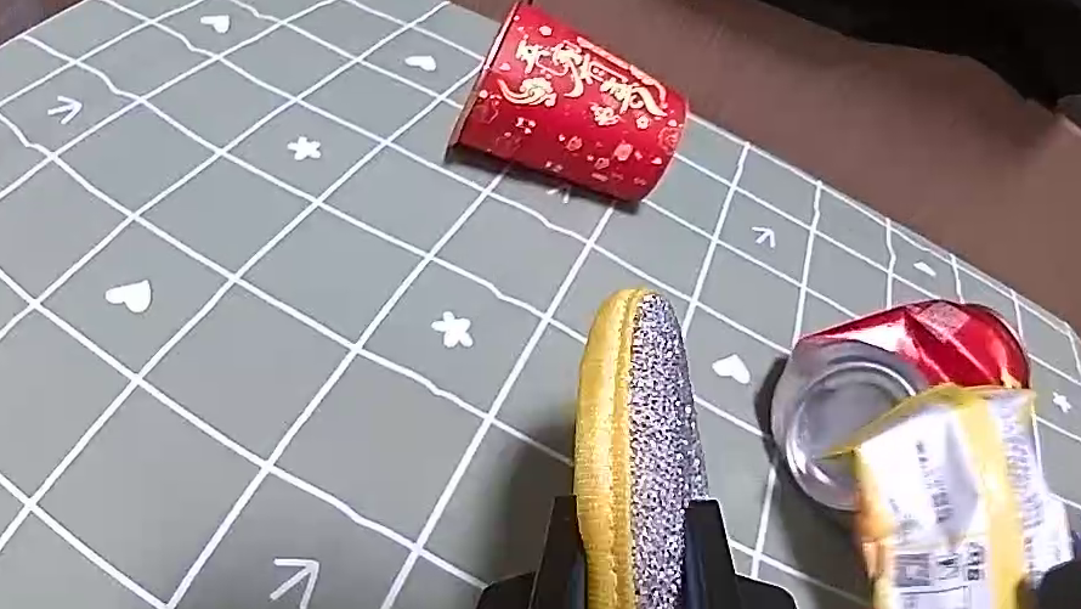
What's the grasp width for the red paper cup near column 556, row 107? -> 5.5 cm
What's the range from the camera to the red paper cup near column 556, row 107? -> 27.2 cm
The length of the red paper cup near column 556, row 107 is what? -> 8.1 cm
